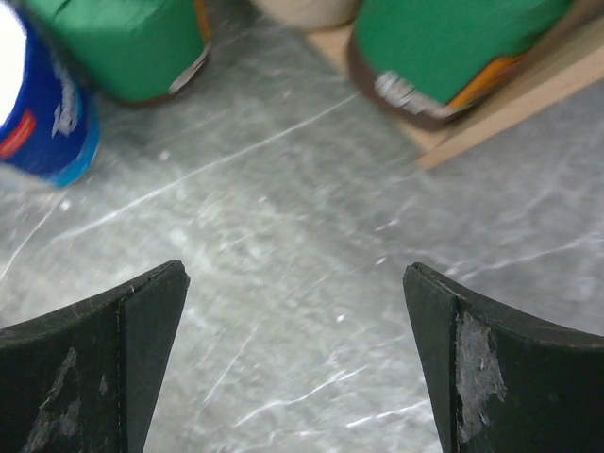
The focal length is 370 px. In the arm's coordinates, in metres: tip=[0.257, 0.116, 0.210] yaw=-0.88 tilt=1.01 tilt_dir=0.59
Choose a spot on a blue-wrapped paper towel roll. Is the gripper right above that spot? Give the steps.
Blue-wrapped paper towel roll: at (49, 118)
Going straight down, the gripper lands at: (273, 268)
Gap right in the image ≈ -0.159 m
Gap up in the image ≈ 0.101 m
Image right, in the arm's axes = (cos(yaw), sin(yaw)) = (cos(-0.88), sin(-0.88)) = (0.637, -0.771)
Image up, in the arm's axes = (-sin(yaw), cos(yaw)) = (0.771, 0.637)
Move = gap right · image right + gap up · image up = -0.159 · (0.637, -0.771) + 0.101 · (0.771, 0.637) = (-0.023, 0.187) m
Goal = tip + move = (0.257, 0.116) + (-0.023, 0.187) = (0.234, 0.303) m
Distance to move = √((-0.023)² + 0.187²) = 0.188 m
Lined up (within 0.02 m)? 0.188 ≥ 0.02, so no
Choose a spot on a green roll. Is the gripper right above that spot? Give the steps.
Green roll: at (142, 49)
Going straight down, the gripper lands at: (273, 268)
Gap right in the image ≈ -0.100 m
Gap up in the image ≈ 0.153 m
Image right, in the arm's axes = (cos(yaw), sin(yaw)) = (cos(-0.88), sin(-0.88)) = (0.637, -0.771)
Image up, in the arm's axes = (-sin(yaw), cos(yaw)) = (0.771, 0.637)
Move = gap right · image right + gap up · image up = -0.100 · (0.637, -0.771) + 0.153 · (0.771, 0.637) = (0.054, 0.175) m
Goal = tip + move = (0.257, 0.116) + (0.054, 0.175) = (0.311, 0.291) m
Distance to move = √(0.054² + 0.175²) = 0.183 m
Lined up (within 0.02 m)? 0.183 ≥ 0.02, so no
